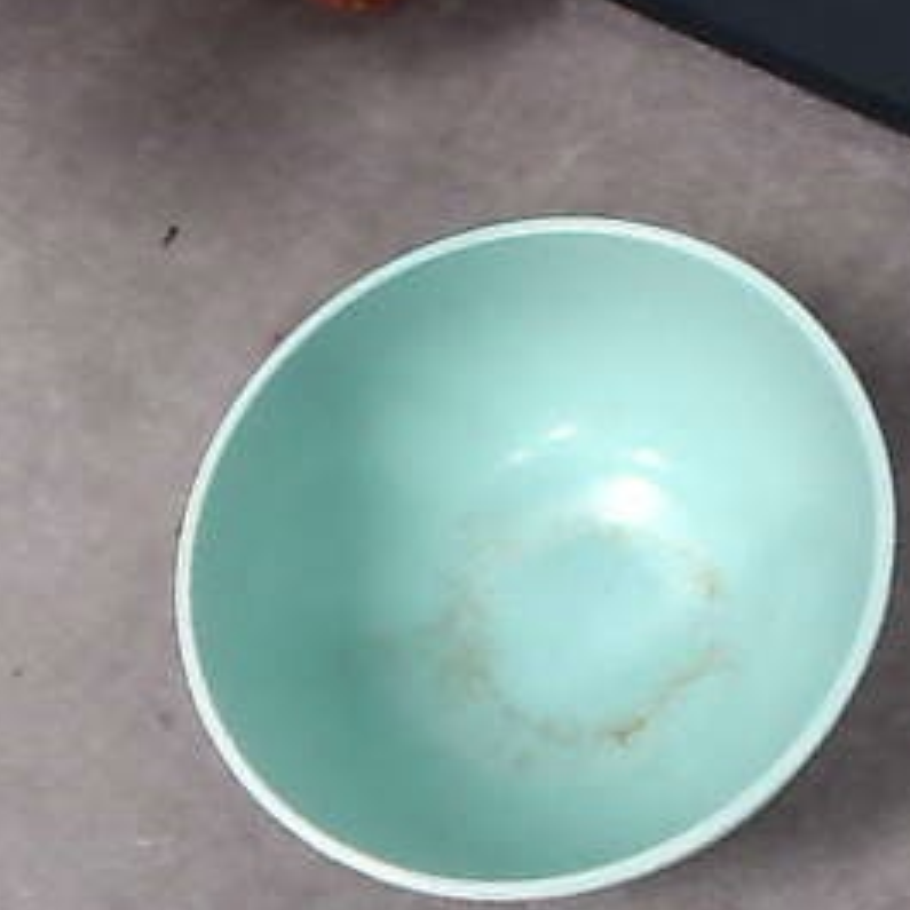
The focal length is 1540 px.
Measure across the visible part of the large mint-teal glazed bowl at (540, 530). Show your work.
True span ~ 12.1 cm
Edges: (180, 558), (891, 558)
Span in pixels = 891 - 180 = 711 px
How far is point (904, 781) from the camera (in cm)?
27.5
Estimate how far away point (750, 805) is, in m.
0.23
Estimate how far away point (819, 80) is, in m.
0.32
